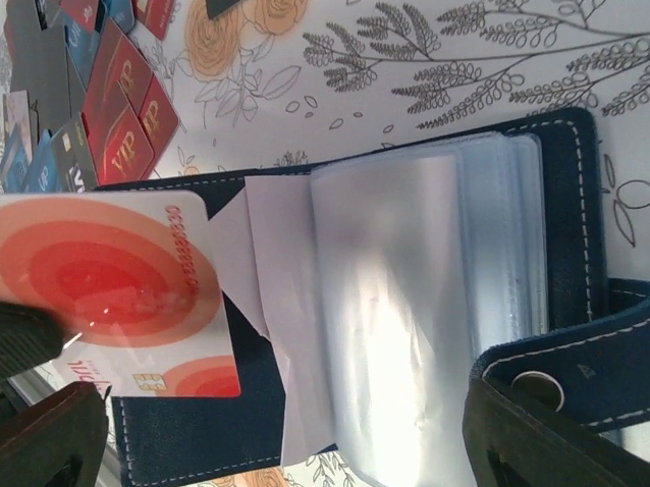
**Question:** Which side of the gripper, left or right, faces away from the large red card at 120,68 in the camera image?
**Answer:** Right.

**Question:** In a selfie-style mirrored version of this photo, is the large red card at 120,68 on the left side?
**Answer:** No.

